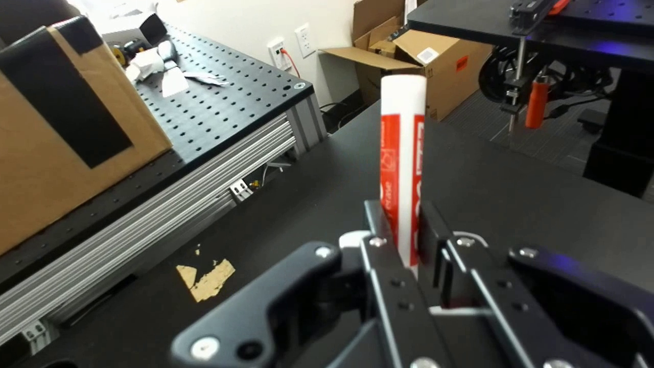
Prompt: Estimate how far from the lens the carton near x=46, y=150 is. (Unit: inches)
Response: 14.0 in.

Prompt: Quick check: how far is pixel x=431, y=277 from the carton near x=46, y=150? (Unit: inches)
Response: 15.0 in.

Prompt: Nearer to camera: pixel x=243, y=72, or pixel x=89, y=262?
Response: Pixel x=89, y=262.

Prompt: camera to pixel x=614, y=43 distance pls
(Unit: inches)
Response: 15.4 in.

Prompt: From the camera, how far is pixel x=431, y=277? (Unit: inches)
Response: 5.6 in.

Prompt: Please tell me whether pixel x=83, y=86 or pixel x=461, y=173 is farther from the camera.
Response: Pixel x=461, y=173.

